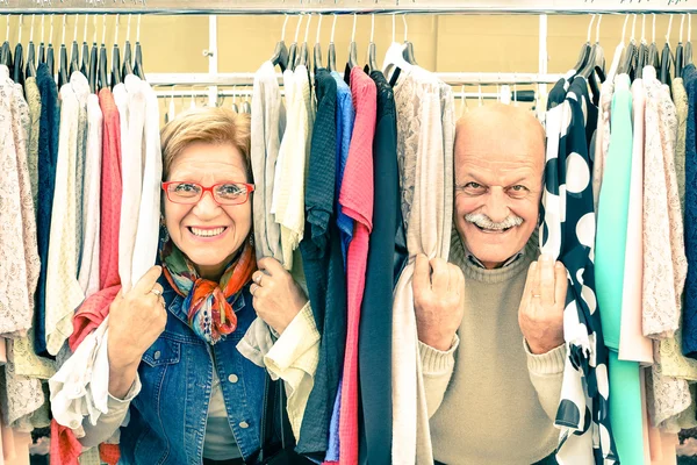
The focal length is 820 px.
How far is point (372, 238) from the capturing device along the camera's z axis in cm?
187

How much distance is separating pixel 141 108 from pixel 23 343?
62cm

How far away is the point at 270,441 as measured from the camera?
220 centimetres

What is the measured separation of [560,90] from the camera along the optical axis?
2.01 m

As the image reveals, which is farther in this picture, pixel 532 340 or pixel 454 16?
pixel 454 16

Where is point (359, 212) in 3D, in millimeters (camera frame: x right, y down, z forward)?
(24, -45, 1816)

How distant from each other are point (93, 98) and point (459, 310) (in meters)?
1.04

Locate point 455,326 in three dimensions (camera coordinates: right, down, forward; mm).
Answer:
(264, 230, 2014)

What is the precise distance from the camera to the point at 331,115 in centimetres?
189

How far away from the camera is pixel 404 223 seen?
6.61 ft

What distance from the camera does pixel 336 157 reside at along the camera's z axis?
6.24ft

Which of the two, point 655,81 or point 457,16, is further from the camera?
point 457,16

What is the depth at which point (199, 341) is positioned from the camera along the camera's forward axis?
7.03ft

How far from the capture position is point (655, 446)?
78.9 inches

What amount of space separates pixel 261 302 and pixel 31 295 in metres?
0.54

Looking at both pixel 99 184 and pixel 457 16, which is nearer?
pixel 99 184

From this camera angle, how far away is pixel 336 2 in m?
2.06

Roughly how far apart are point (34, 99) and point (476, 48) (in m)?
2.61

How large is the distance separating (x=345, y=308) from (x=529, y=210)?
20.5 inches

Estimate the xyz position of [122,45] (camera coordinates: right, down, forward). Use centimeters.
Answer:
(-119, -98, 431)

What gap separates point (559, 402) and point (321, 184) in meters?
0.80
